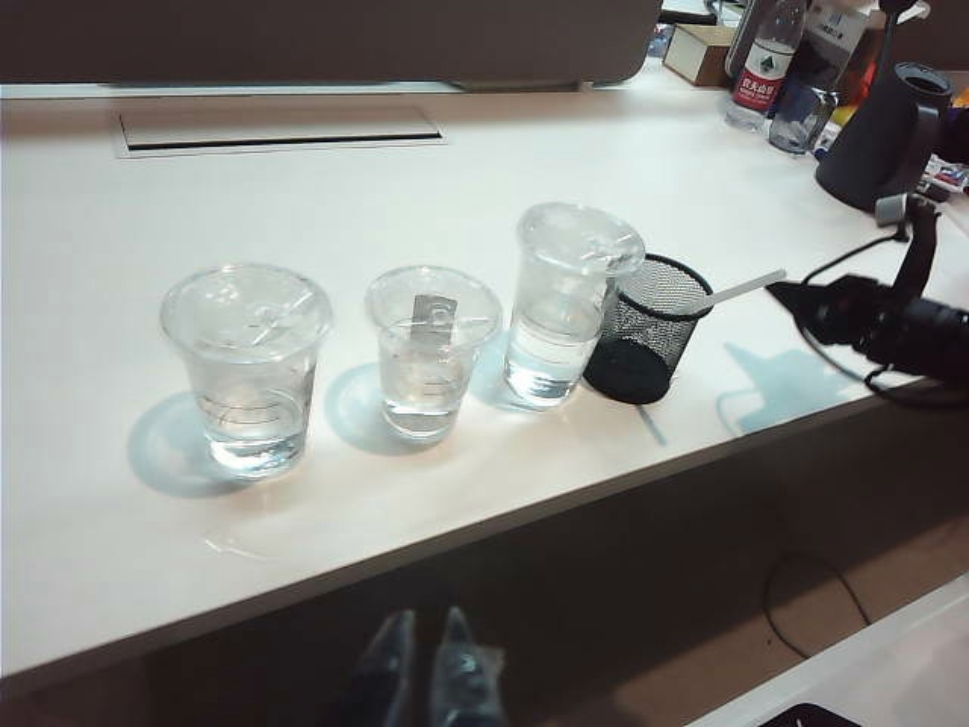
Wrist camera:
Comparing the small cup @ (432,314) and the dark jug @ (875,159), the more distant object is the dark jug.
The real-world width of the dark jug @ (875,159) is close to 0.113 m.
